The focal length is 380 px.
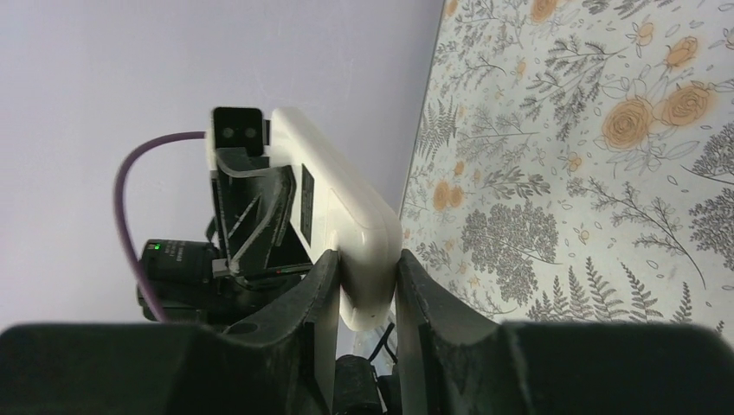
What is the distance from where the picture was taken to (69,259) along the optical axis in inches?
24.31

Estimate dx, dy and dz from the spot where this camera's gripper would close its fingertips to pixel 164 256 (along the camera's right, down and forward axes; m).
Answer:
(-0.165, 0.018, 0.150)

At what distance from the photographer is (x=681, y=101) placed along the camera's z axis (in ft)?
0.829

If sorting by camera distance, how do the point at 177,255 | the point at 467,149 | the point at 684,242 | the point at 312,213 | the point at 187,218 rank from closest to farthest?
the point at 312,213 → the point at 684,242 → the point at 177,255 → the point at 467,149 → the point at 187,218

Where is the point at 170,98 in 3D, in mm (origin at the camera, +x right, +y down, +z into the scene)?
(-326, -184, 605)

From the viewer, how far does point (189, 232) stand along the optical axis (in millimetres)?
663

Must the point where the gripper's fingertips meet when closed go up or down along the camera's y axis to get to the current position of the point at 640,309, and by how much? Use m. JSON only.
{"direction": "down", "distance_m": 0.051}

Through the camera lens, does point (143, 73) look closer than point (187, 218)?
Yes

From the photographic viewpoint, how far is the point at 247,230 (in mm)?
226

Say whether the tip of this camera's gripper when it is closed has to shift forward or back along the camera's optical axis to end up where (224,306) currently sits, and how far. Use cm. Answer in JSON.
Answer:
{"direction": "forward", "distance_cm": 17.2}

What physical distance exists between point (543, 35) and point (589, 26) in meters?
0.058

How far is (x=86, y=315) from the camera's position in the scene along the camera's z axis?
0.645m

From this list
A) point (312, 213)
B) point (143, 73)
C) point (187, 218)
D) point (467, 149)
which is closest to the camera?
point (312, 213)

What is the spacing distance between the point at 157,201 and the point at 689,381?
72.1cm

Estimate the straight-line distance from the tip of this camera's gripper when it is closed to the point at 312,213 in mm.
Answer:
35

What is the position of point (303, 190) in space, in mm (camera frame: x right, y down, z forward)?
(-32, -10, 176)

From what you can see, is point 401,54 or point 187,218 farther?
point 401,54

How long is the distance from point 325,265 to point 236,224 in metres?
0.126

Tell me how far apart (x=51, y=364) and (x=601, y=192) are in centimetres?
34.7

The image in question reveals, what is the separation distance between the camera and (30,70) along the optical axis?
1.783 feet

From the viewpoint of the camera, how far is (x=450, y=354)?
0.043 metres

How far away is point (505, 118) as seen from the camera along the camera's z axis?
429 millimetres

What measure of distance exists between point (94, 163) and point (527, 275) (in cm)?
65.4

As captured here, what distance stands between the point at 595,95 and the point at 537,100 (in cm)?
6.9

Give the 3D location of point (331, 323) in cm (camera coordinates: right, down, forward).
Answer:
(-1.1, 3.2, 10.7)

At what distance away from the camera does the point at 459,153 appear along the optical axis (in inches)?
20.13
